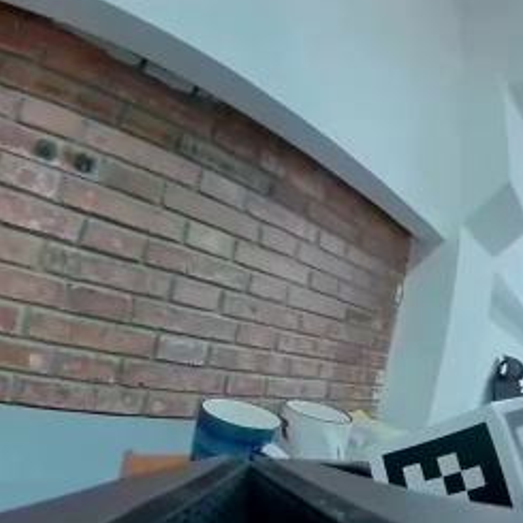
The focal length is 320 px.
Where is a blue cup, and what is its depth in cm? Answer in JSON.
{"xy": [231, 428], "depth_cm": 24.7}
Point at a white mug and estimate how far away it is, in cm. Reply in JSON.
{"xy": [312, 430], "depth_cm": 30.1}
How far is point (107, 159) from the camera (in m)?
0.531
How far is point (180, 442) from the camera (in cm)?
54.1
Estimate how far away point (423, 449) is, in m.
0.127
